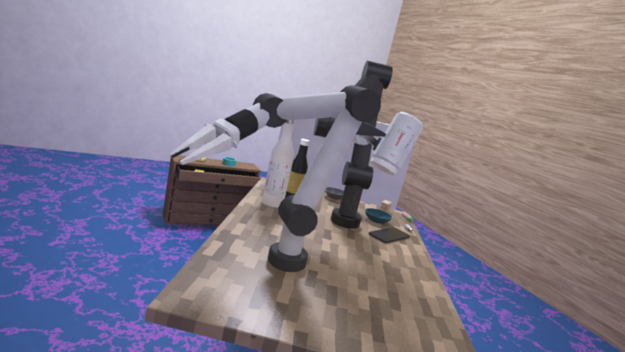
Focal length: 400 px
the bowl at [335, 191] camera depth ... 165.7 cm
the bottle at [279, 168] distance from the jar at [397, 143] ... 48.4 cm
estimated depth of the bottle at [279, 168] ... 132.4 cm
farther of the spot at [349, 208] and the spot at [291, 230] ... the spot at [349, 208]
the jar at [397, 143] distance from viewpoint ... 95.7 cm
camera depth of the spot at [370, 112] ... 89.7 cm
